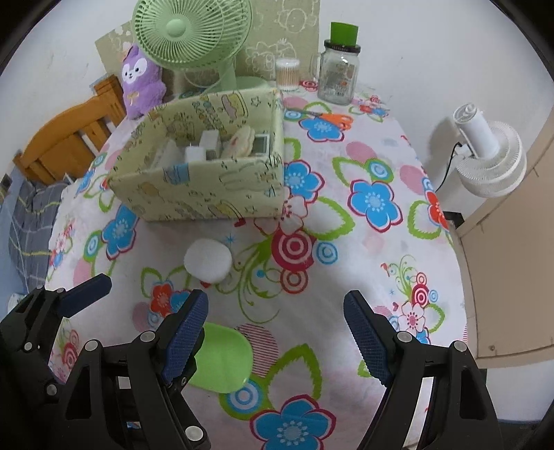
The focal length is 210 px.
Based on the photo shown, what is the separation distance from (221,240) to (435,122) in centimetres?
76.1

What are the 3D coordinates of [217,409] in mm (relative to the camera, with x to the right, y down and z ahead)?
(-61, 180, 162)

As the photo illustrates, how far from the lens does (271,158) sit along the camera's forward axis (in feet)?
0.56

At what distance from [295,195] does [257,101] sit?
143 millimetres

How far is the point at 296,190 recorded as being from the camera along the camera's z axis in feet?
0.90

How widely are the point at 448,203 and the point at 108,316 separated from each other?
1441mm

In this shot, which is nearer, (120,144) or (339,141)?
(339,141)

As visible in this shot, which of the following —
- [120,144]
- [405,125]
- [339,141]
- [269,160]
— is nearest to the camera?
[269,160]

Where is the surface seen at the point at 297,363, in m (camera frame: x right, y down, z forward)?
(0.022, 0.126, 0.184)

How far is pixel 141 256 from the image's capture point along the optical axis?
0.797 feet

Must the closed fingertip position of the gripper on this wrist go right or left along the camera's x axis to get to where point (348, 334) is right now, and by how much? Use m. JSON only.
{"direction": "right", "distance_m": 0.074}

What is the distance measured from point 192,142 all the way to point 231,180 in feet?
0.60

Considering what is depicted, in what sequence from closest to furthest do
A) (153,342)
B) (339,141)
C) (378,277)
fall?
1. (153,342)
2. (378,277)
3. (339,141)

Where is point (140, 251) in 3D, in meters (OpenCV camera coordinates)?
(-0.183, 0.020, 0.246)

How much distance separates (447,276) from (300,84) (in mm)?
510

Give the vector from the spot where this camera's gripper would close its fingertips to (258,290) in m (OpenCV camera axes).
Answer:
(-0.019, 0.020, 0.091)

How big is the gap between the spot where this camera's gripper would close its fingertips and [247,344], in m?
0.10

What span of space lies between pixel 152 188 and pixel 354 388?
11.46 inches

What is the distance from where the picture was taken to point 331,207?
0.856 ft

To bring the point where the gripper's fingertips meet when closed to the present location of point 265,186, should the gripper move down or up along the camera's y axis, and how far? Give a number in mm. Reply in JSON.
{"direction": "up", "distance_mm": 85}

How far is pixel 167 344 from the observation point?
0.221ft

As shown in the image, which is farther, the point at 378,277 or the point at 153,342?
the point at 378,277

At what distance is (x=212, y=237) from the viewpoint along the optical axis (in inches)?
9.83

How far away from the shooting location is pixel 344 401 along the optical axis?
0.16m

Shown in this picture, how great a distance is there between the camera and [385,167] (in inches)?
11.50

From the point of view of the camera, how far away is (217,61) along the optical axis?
0.26 m

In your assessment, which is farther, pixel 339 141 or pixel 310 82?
pixel 310 82
